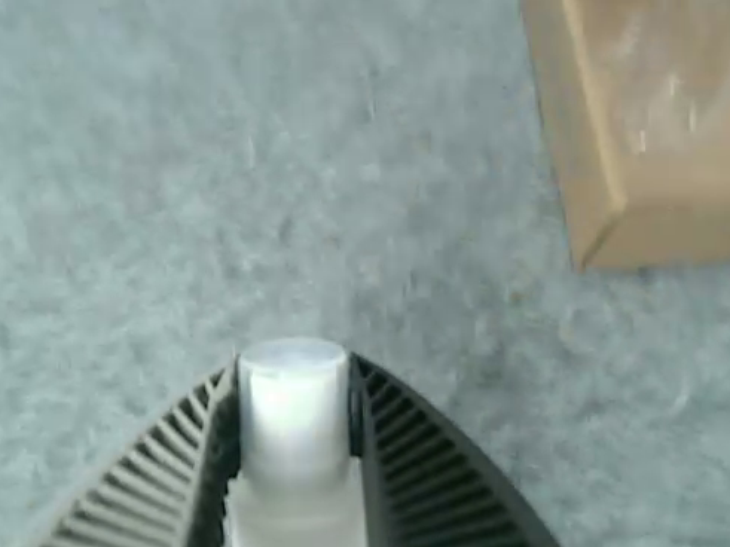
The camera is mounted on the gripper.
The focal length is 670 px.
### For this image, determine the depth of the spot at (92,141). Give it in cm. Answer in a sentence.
The camera sees the spot at (92,141) at a depth of 31.2 cm.

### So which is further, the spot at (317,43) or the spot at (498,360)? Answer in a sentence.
Of the spot at (317,43) and the spot at (498,360), the one farther from the camera is the spot at (317,43).

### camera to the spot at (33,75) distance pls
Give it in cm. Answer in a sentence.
The spot at (33,75) lies at roughly 33.0 cm from the camera.

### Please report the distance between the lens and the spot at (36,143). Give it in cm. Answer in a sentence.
From the viewpoint of this photo, the spot at (36,143) is 31.4 cm away.

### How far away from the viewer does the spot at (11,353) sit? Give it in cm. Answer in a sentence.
The photo places the spot at (11,353) at a depth of 27.4 cm.

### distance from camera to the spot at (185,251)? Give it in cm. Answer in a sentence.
The distance from the camera to the spot at (185,251) is 28.7 cm.

